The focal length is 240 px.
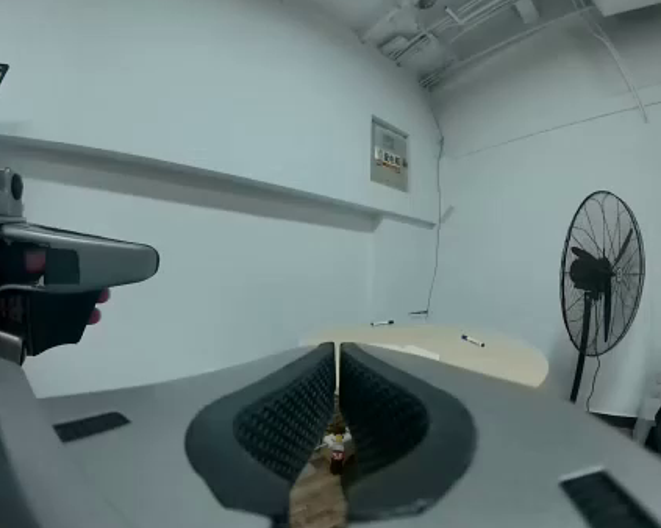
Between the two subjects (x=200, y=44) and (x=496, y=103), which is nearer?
(x=200, y=44)

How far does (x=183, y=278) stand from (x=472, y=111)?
9.357 ft

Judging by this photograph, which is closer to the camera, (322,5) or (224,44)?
(224,44)

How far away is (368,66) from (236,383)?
2492 mm

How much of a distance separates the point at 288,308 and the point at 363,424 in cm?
148.9

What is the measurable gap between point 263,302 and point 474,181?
2.07 metres

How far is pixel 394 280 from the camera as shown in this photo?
1.96 m

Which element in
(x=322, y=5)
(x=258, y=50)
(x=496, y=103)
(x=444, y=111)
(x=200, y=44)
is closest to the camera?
(x=200, y=44)

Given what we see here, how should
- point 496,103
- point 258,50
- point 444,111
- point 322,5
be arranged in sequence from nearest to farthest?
1. point 258,50
2. point 322,5
3. point 496,103
4. point 444,111

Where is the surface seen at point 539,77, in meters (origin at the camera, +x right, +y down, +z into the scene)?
(1.880, -1.574, 1.252)

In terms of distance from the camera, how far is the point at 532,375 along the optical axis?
22.70 inches

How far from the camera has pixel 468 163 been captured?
77.37 inches

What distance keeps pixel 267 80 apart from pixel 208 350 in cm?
169.5

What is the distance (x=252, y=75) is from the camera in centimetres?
116.5

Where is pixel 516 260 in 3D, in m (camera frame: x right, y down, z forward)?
(1.479, 0.017, 1.609)

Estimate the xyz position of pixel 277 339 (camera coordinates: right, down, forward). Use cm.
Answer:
(-33.5, 48.6, 149.7)

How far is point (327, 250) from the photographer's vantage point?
1682mm

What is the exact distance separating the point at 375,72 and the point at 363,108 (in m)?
0.55

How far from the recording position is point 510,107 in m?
1.55

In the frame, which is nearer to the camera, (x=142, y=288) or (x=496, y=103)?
(x=142, y=288)

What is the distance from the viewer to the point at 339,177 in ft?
5.05

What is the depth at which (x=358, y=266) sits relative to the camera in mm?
1844

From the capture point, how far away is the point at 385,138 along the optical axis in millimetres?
1852
